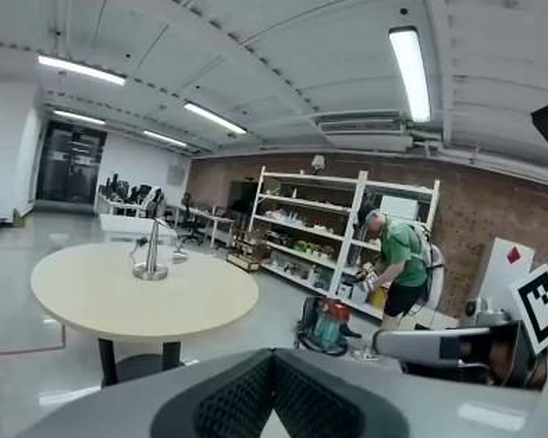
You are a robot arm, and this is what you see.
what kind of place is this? an indoor workshop or lab space
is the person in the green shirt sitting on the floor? no, they're on their feet by the shelves.
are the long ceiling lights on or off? the ceiling lights are on.
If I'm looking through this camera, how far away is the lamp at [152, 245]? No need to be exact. about 3 feet
